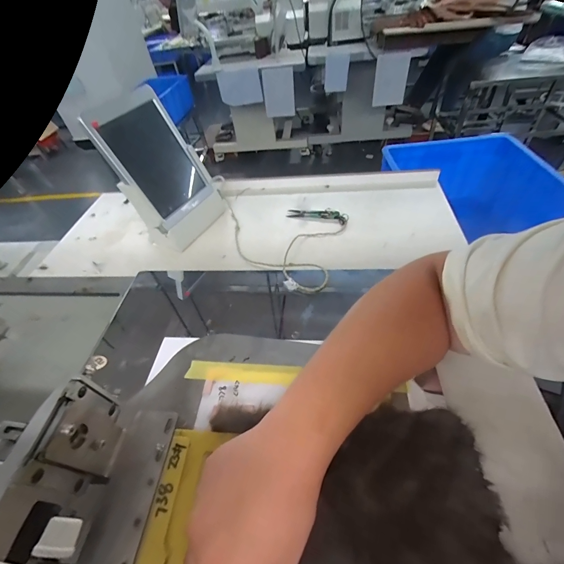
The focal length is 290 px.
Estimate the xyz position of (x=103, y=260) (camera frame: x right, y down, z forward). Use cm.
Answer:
(-35.0, -4.3, 57.7)

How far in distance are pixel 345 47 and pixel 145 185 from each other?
1.99 m

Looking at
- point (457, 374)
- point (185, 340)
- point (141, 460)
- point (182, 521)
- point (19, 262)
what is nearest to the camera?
point (182, 521)

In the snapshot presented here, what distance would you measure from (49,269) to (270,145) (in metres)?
2.36

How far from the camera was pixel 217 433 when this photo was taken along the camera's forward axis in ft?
1.04

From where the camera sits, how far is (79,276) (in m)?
0.54

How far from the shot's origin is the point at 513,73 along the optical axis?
1672 millimetres

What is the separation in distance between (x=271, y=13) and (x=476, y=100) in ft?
4.83

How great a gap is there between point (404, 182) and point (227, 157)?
238.7 centimetres

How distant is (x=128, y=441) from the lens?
12.40 inches

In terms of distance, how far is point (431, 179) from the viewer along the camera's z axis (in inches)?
24.85

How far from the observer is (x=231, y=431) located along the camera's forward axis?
1.037 ft

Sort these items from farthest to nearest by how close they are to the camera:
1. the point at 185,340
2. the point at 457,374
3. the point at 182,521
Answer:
the point at 185,340
the point at 457,374
the point at 182,521

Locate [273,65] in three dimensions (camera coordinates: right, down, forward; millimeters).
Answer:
(-57, -1441, 1957)

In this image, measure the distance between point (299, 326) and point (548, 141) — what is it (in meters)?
2.22

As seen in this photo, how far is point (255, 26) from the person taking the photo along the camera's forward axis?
2206 mm

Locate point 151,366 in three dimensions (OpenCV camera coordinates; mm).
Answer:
(-175, 112, 393)

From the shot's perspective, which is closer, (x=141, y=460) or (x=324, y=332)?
(x=141, y=460)

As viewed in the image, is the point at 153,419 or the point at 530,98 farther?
the point at 530,98

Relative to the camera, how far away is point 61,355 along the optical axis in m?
0.42

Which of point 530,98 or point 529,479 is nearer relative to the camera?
point 529,479

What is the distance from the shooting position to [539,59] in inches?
62.42

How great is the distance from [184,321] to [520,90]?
2460 mm
